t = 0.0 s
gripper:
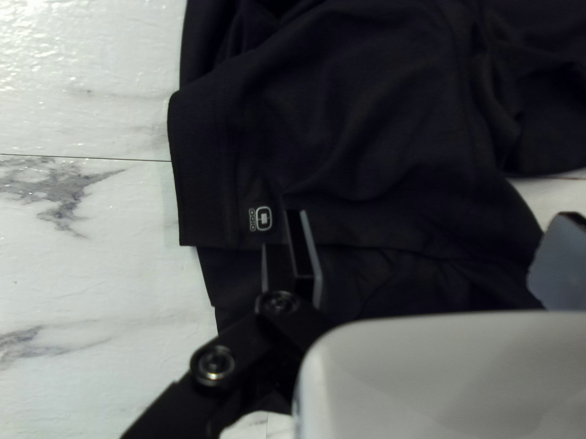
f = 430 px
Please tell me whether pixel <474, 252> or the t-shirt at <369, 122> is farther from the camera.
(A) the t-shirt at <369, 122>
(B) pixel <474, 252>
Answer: B
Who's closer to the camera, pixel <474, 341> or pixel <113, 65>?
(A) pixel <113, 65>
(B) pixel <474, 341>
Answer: B
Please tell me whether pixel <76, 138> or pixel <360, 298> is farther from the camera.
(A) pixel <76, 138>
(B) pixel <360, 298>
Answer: B
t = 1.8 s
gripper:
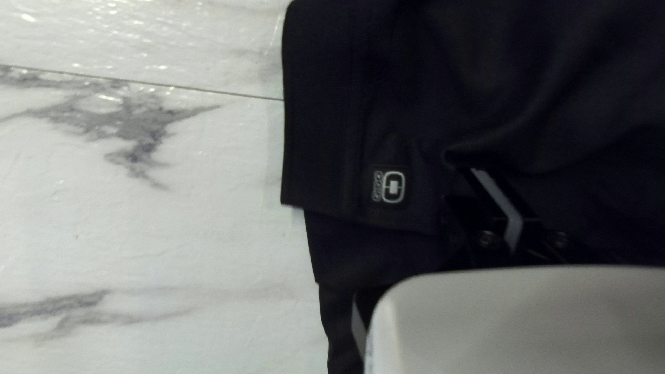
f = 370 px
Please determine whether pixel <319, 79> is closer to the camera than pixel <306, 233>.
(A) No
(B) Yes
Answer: B
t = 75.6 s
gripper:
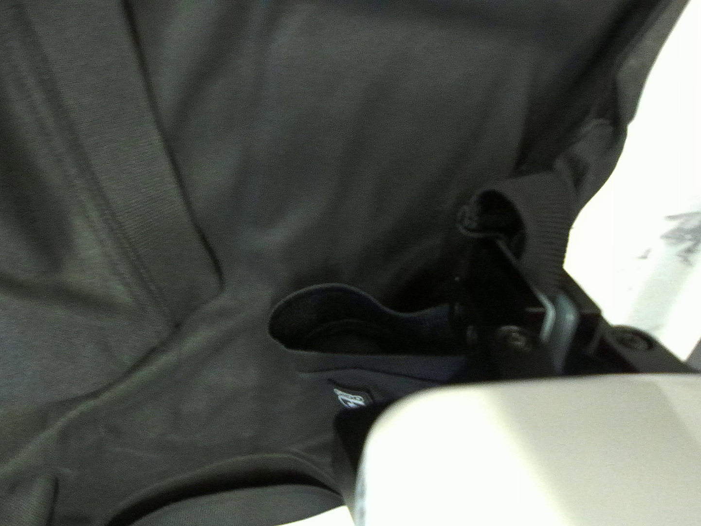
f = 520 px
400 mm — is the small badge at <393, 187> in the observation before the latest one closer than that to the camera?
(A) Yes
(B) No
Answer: A
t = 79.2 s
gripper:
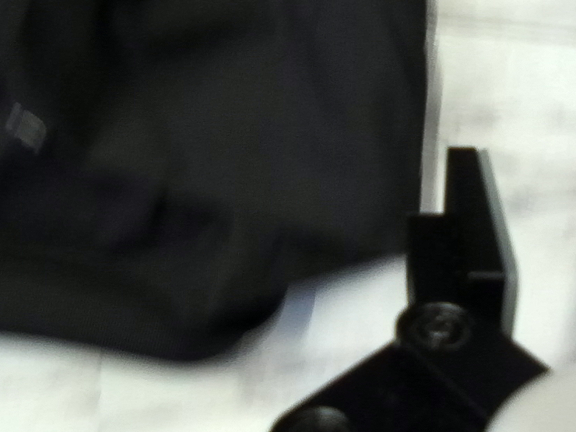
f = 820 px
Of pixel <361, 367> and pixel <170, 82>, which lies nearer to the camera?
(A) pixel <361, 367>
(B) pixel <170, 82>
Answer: A
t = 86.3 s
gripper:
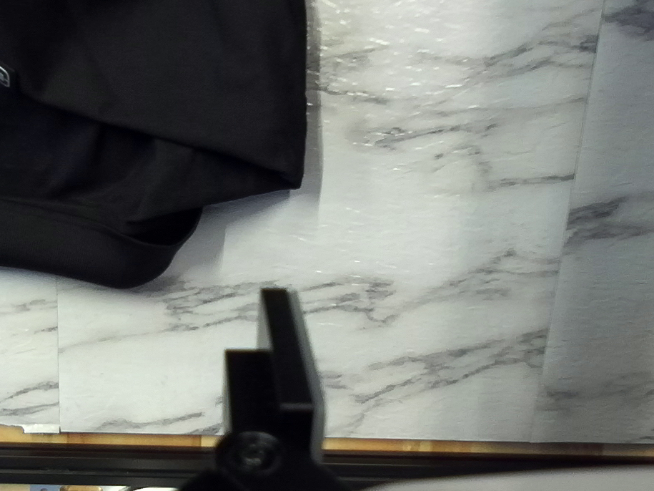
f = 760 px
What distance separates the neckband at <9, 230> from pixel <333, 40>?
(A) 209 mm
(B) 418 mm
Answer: A
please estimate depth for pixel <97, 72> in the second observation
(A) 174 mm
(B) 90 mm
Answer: A
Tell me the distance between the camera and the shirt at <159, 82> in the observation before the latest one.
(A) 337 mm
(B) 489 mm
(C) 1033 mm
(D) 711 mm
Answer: A
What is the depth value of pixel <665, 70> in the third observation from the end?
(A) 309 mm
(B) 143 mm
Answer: A
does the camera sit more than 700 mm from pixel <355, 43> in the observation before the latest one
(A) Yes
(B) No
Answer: B
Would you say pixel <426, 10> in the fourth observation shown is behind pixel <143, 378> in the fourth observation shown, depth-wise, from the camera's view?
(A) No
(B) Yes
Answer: A
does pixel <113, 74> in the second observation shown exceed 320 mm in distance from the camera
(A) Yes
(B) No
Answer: B
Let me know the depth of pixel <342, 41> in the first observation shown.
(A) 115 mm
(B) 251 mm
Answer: B
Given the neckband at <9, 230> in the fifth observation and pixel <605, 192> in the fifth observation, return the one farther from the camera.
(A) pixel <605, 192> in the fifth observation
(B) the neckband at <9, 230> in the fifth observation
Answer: A
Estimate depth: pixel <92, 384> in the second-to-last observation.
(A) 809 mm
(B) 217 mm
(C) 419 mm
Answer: C
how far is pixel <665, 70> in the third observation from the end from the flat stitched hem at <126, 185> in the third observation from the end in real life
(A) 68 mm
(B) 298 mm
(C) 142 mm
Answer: B
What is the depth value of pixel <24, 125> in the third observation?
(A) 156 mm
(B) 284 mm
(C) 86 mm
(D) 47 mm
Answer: A
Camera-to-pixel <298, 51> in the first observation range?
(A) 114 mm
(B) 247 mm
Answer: B
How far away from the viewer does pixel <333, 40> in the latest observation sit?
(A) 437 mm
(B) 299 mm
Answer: A
